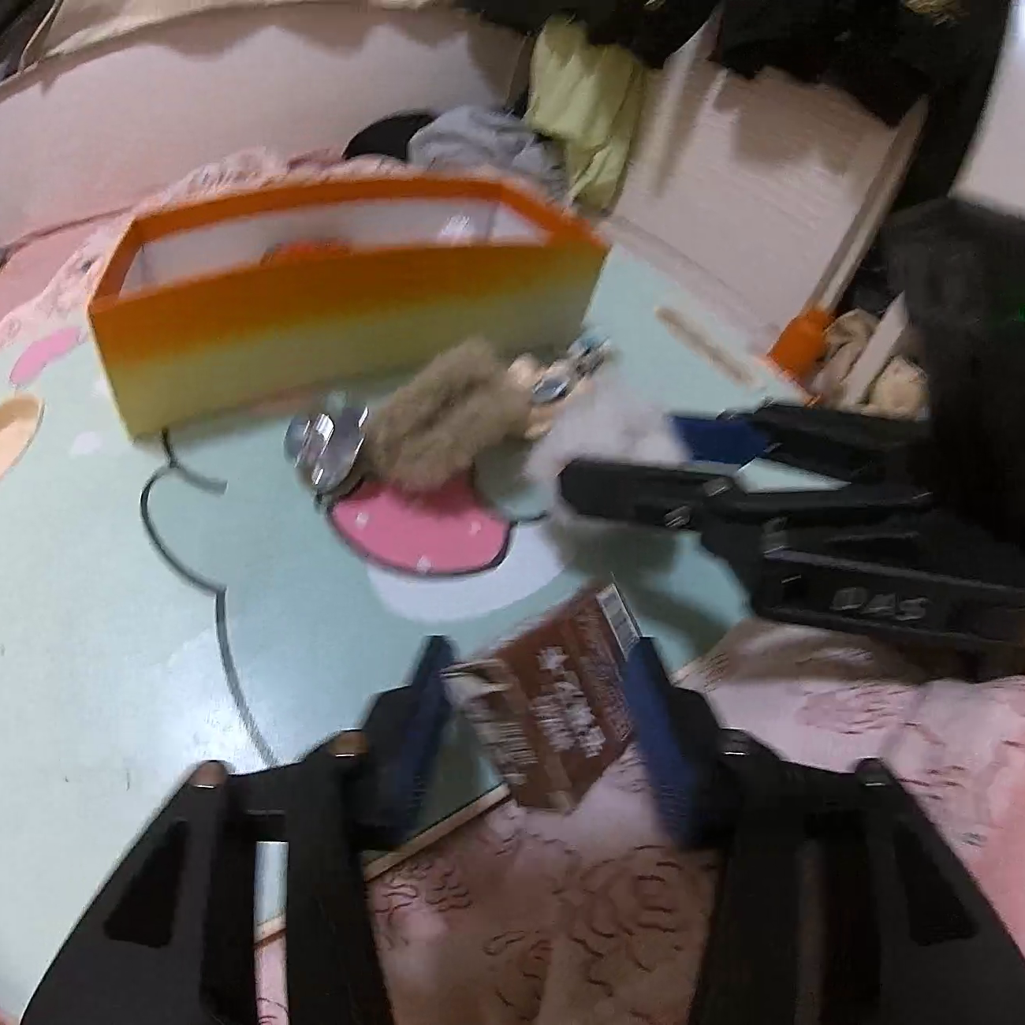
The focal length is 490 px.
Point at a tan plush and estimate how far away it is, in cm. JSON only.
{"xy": [462, 404], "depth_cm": 16.3}
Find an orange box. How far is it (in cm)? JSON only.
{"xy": [388, 272], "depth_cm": 17.3}
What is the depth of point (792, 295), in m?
0.695
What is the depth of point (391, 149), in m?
0.956
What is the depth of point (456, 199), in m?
0.270
